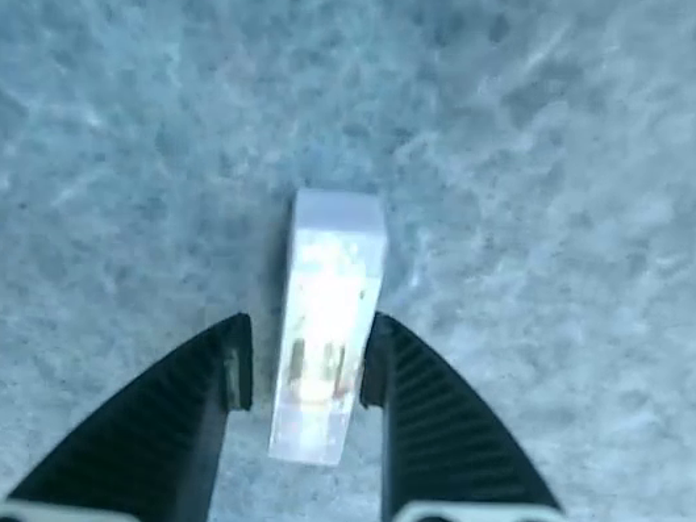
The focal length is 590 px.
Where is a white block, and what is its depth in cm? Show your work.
Pixel: (324, 303)
Edges: (283, 323), (368, 331)
Size in pixels = sqrt((368 - 283)**2 + (331 - 323)**2) = 85 px
Physical size ~ 1.6 cm
Depth = focal length * physical size / size in pixels = 590 * 1.6 / 85 = 11.1 cm
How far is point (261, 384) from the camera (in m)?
0.135
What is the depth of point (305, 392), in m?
0.118
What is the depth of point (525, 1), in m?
0.089
